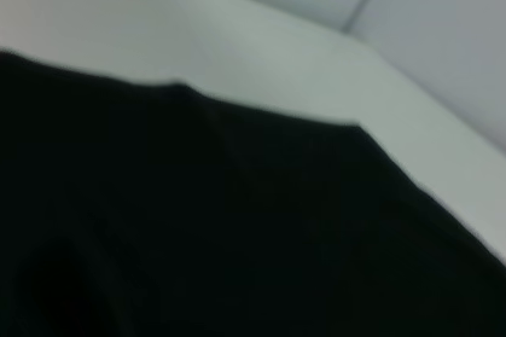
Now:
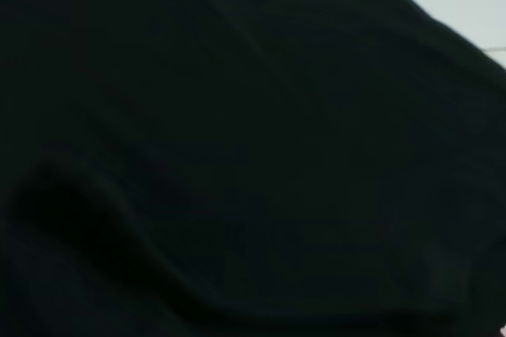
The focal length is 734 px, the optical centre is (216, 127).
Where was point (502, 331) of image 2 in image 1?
out of view
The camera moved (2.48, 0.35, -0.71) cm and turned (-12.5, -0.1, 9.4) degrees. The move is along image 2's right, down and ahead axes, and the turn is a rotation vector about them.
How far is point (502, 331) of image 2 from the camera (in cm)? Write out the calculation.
Match in image 1: out of view, so can't triangulate
Estimated depth ≈ 36.0 cm
